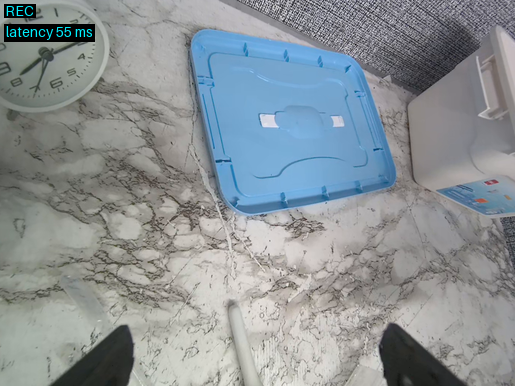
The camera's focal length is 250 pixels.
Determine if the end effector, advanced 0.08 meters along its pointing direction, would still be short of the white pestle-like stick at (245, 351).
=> Yes.
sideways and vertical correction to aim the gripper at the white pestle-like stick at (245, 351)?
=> In its own frame, the gripper should go toward the white pestle-like stick at (245, 351) by 0.008 meters to the left and 0.167 meters down.
